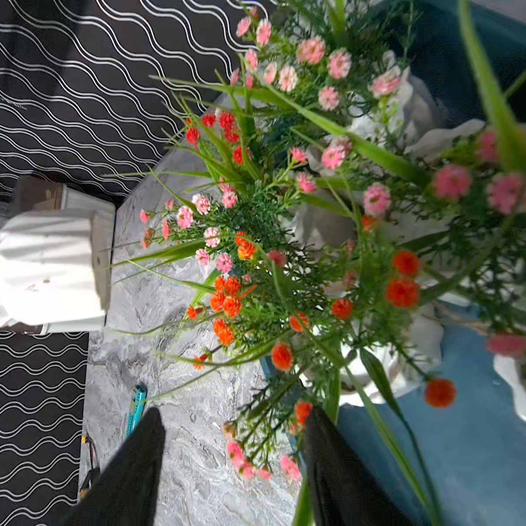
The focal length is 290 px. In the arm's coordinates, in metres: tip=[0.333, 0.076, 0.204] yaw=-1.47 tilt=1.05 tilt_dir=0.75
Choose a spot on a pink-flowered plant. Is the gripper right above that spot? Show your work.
Pink-flowered plant: pixel (512, 194)
Where the gripper would land: (423, 388)
Gap right in the picture ≈ 0.075 m
Gap up in the picture ≈ 0.061 m
Picture right, in the arm's axes = (cos(yaw), sin(yaw)) = (cos(-1.47), sin(-1.47)) = (0.101, -0.995)
Picture up, in the arm's axes = (-sin(yaw), cos(yaw)) = (0.995, 0.101)
Move = gap right × picture right + gap up × picture up = 0.075 × (0.101, -0.995) + 0.061 × (0.995, 0.101) = (0.068, -0.068) m
Goal = tip + move = (0.333, 0.076) + (0.068, -0.068) = (0.401, 0.008) m
Distance to move = √(0.068² + (-0.068)²) = 0.096 m
Lined up (within 0.02 m)? 0.096 ≥ 0.02, so no
